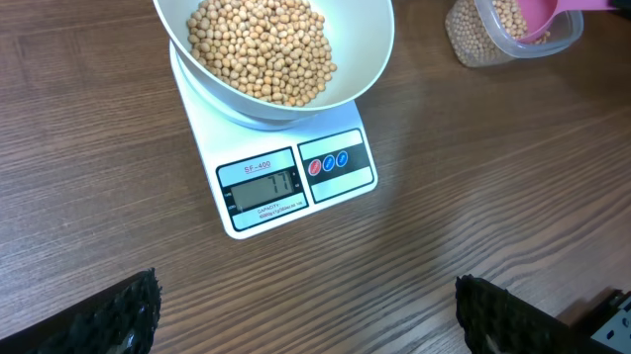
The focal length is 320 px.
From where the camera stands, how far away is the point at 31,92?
0.785ft

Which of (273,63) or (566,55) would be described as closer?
(273,63)

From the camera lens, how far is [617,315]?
15.23 inches

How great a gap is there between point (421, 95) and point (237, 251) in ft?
0.876

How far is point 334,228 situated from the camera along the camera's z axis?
305 millimetres

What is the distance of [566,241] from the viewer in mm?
414

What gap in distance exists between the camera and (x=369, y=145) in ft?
1.102

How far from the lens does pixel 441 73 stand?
0.391 metres

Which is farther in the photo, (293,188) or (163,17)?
(293,188)

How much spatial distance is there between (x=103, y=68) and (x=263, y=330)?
252mm

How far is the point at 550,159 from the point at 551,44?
15.6 cm

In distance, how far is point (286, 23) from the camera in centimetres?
27.8

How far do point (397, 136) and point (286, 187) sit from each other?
0.145 meters

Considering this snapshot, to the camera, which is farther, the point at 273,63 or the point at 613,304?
the point at 613,304

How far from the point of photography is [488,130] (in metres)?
0.402

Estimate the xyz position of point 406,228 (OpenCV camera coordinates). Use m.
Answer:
(0.094, 0.054, 0.333)

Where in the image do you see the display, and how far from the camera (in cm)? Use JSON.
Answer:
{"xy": [262, 184], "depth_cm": 26.9}

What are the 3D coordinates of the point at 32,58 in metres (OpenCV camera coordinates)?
(-0.216, -0.090, 0.243)
